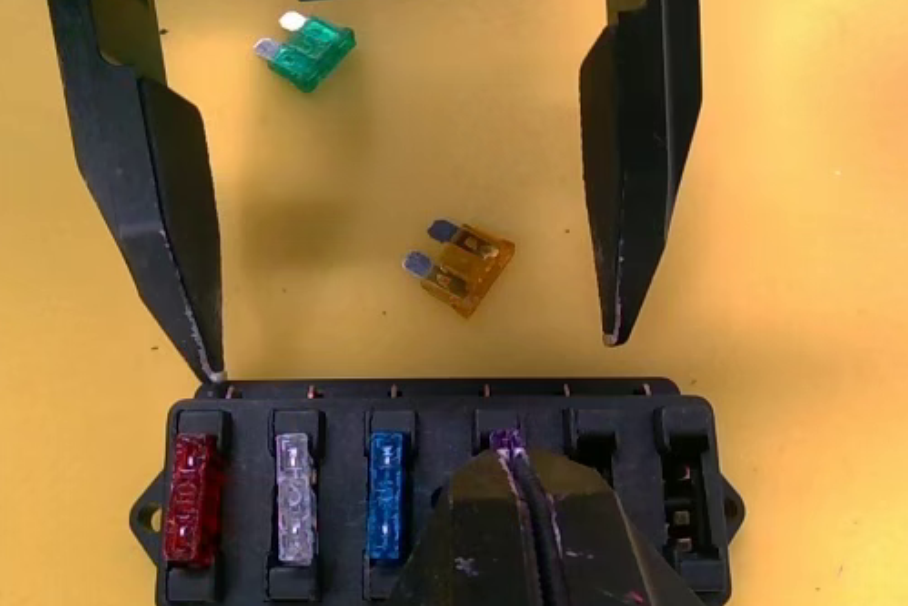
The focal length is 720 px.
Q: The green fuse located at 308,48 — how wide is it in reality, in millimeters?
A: 16 millimeters.
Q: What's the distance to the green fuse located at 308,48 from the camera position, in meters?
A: 0.156 meters.
